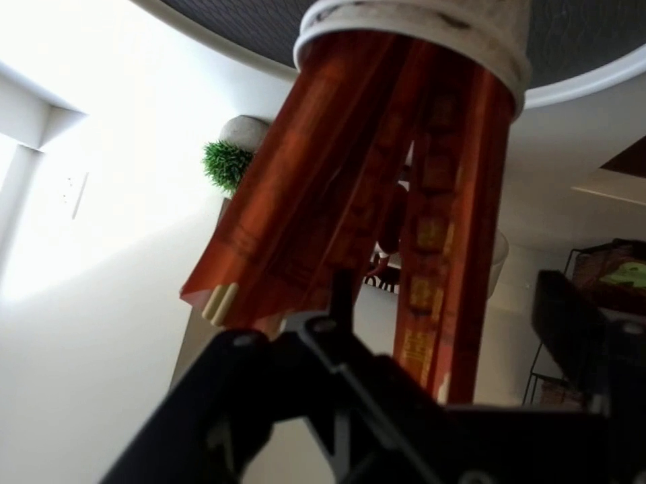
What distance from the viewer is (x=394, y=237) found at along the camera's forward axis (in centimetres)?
60.3

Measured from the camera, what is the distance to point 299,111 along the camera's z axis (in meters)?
0.20

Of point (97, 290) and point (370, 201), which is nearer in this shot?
point (370, 201)

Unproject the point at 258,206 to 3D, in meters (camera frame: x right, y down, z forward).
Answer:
(-0.026, -0.015, 0.204)

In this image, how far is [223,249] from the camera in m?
0.21

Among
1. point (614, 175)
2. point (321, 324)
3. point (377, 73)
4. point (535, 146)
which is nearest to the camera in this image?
point (321, 324)

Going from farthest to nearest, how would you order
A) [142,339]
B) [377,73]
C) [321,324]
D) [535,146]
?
1. [142,339]
2. [535,146]
3. [377,73]
4. [321,324]

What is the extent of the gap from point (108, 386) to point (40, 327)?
8.00 inches

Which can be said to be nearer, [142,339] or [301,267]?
[301,267]

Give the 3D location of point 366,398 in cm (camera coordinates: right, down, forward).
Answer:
(0.8, 2.8, 8.9)

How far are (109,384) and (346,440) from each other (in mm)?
1102

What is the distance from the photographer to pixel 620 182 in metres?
0.69

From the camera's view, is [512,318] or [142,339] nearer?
[142,339]

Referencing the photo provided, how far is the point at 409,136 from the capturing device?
203 mm

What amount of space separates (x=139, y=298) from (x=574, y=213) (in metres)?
0.88

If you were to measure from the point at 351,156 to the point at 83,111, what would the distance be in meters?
1.09

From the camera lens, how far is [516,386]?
1.19 m

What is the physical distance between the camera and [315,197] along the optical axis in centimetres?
20.7

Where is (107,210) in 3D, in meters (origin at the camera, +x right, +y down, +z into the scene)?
(-0.471, -0.070, 1.116)

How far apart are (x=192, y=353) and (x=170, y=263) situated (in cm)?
20.7

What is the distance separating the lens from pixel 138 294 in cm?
108.3

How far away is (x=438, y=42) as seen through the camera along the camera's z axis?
5.89 inches

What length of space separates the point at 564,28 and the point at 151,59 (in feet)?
1.81
